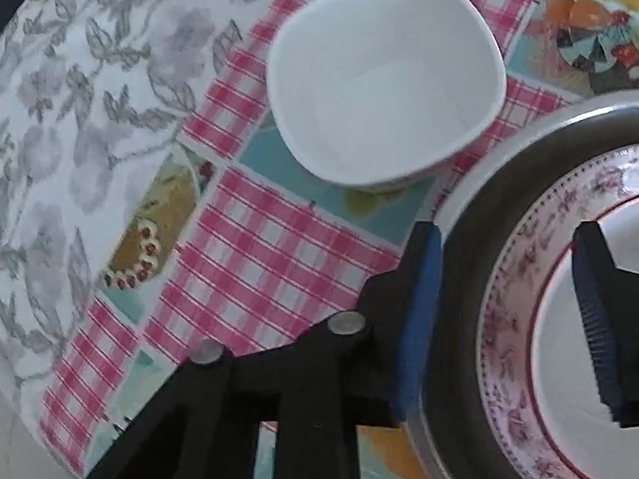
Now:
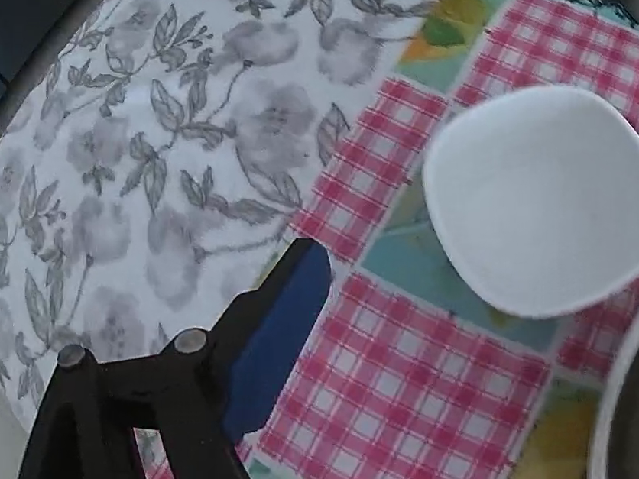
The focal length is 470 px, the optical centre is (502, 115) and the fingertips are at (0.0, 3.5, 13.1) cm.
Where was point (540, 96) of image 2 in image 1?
out of view
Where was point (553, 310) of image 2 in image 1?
[372, 179]
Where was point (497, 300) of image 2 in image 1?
[321, 172]
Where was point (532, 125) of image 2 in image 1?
[378, 13]
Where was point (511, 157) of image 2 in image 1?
[358, 45]
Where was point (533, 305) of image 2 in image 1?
[354, 175]
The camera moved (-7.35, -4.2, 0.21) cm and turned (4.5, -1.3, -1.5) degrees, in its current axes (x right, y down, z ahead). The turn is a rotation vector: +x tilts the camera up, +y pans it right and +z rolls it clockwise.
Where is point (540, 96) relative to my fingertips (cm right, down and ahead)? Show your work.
In image 1: out of view, so can't triangulate
Estimated depth ≈ 24.2 cm
Right of the camera = (x − centre x) × depth ÷ focal length = (540 − 502) × 24.2 ÷ 470 = 2.0 cm
Down from the camera = (y − centre y) × depth ÷ focal length = (96 − 115) × 24.2 ÷ 470 = -1.0 cm
Offset = (right, down, depth) − fingertips = (2.0, -1.0, 24.2) − (0.0, 3.5, 13.1) = (2.0, -4.5, 11.1) cm
Between the fingers? no
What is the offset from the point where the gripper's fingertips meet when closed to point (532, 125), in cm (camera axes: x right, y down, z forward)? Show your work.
In image 1: (378, 13)
Lens distortion: small
Corrected for the turn = (378, 13) rotated by (-4.5, 1.3, 1.5) degrees = (393, 49)
Parallax in x = 393 − 532 = -139 px
Pixels from centre = 393 − 502 = -109 px
Depth = (focal length × move right − pixels from centre × move ahead) ÷ parallax = (470 × (-7.35) − (-109) × 0.21) ÷ (-139) = (-3454.5 − (-22.89)) ÷ (-139) = -3431.61 ÷ (-139) = 24.7 cm
Right of the camera = (x − centre x) × depth ÷ focal length = (532 − 502) × 24.7 ÷ 470 = 1.6 cm
Down from the camera = (y − centre y) × depth ÷ focal length = (125 − 115) × 24.7 ÷ 470 = 0.5 cm
Offset = (right, down, depth) − fingertips = (1.6, 0.5, 24.7) − (0.0, 3.5, 13.1) = (1.6, -3.0, 11.6) cm
Between the fingers? no
